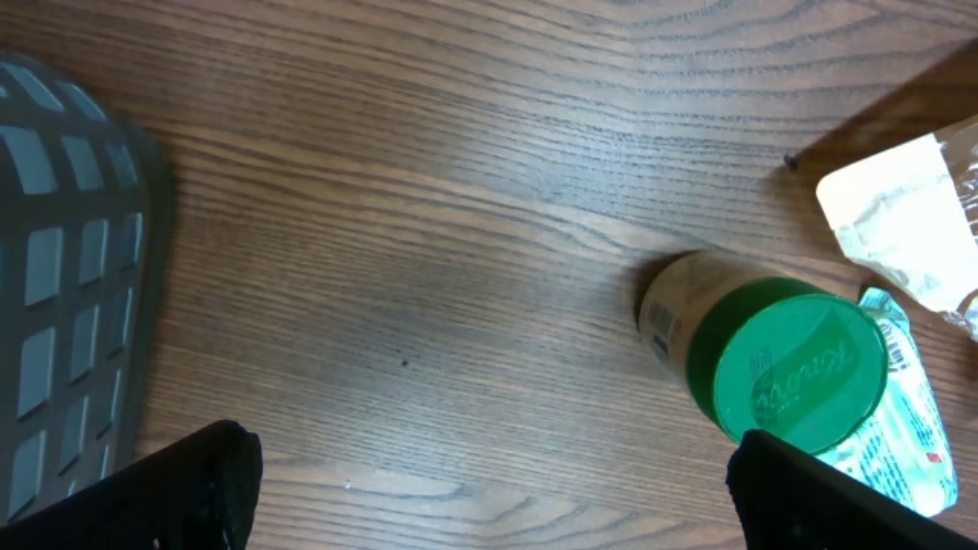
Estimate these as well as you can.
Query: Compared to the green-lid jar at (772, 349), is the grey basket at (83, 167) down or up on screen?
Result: up
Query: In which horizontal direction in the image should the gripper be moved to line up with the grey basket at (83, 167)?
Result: left
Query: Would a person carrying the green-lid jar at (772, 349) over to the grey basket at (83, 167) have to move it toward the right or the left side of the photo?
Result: left
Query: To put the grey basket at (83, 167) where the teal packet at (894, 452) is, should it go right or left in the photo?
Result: right
